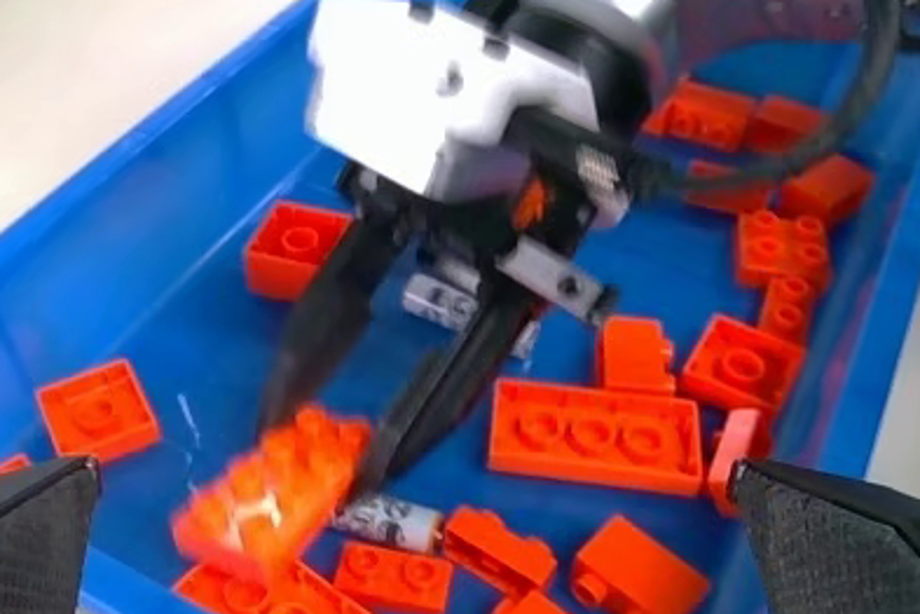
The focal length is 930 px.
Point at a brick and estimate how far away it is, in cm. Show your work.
Position in the image: (268, 488)
Endpoints: (209, 562), (351, 420)
Size in pixels = √((351 − 209)² + (562 − 420)²) = 201 px
True size ≈ 5.4 cm
Depth = focal length × true size ÷ size in pixels = 930 × 5.4 ÷ 201 = 25.0 cm
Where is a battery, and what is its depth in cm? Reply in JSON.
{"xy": [387, 523], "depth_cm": 25.0}
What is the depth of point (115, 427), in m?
0.272
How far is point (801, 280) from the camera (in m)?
0.294
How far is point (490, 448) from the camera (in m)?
0.261
